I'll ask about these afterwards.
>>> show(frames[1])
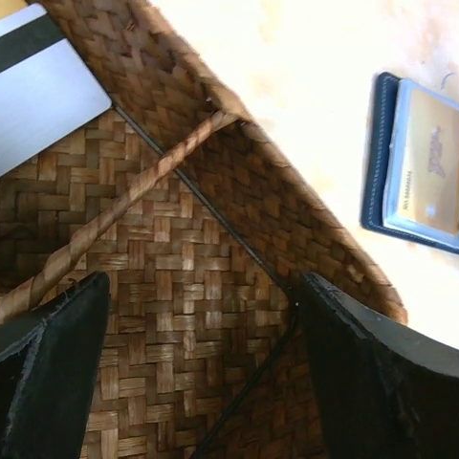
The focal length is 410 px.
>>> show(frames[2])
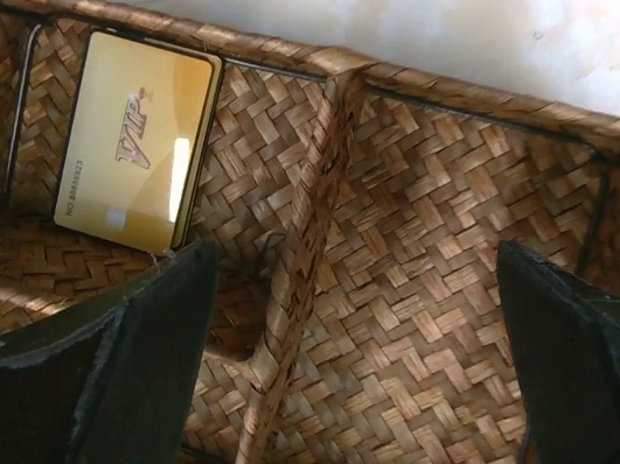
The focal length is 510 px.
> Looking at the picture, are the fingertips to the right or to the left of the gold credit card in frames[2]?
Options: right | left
right
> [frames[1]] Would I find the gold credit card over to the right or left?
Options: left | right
right
